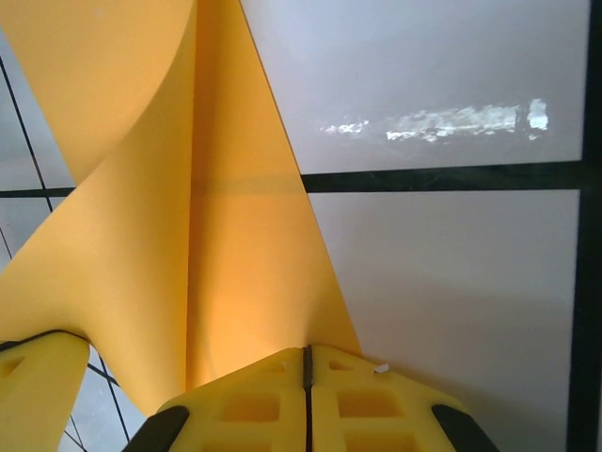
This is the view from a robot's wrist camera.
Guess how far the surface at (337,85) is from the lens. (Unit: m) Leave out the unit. 0.068
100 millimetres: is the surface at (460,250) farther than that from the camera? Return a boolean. false
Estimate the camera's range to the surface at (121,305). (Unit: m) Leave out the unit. 0.104
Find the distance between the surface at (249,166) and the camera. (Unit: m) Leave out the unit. 0.085
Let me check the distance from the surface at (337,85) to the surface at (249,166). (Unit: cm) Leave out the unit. 2.8
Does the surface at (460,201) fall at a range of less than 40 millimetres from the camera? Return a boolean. false
